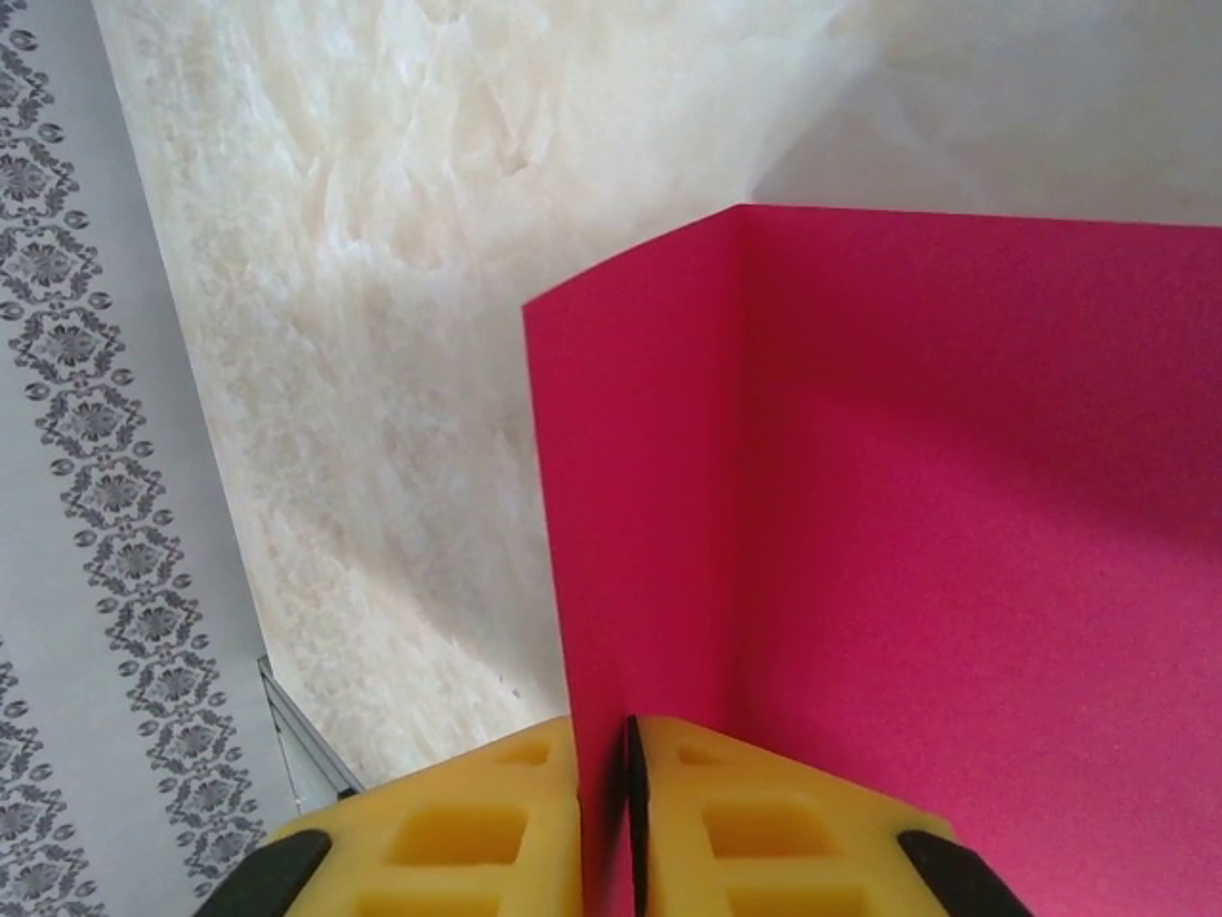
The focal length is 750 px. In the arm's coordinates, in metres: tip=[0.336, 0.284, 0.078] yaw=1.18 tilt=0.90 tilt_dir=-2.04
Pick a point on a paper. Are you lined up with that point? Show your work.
Paper: pixel (860, 575)
Going straight down, the gripper lands at: (890, 588)
Gap right in the image: about -0.006 m
Gap up in the image: about 0.000 m
Image right, in the arm's axes = (cos(yaw), sin(yaw)) = (cos(1.18), sin(1.18)) = (0.381, 0.925)
Image up, in the arm's axes = (-sin(yaw), cos(yaw)) = (-0.925, 0.381)
Move = gap right * image right + gap up * image up = -0.006 * (0.381, 0.925) + 0.000 * (-0.925, 0.381) = (-0.002, -0.006) m
New position = tip + move = (0.336, 0.284) + (-0.002, -0.006) = (0.334, 0.278) m
Length of the move = sqrt((-0.002)^2 + (-0.006)^2) = 0.006 m
Lined up (within 0.02 m)? 0.006 < 0.02, so yes
